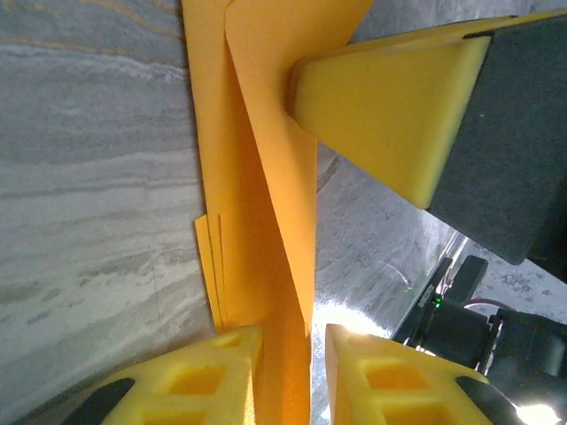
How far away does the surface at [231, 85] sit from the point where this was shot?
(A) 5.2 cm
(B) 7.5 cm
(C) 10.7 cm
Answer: B
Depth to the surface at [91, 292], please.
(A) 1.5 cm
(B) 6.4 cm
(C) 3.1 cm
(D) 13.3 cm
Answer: B
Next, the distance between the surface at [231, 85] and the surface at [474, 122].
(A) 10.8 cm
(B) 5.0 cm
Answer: B
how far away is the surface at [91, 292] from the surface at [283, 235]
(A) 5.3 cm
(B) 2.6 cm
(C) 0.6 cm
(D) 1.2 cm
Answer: A
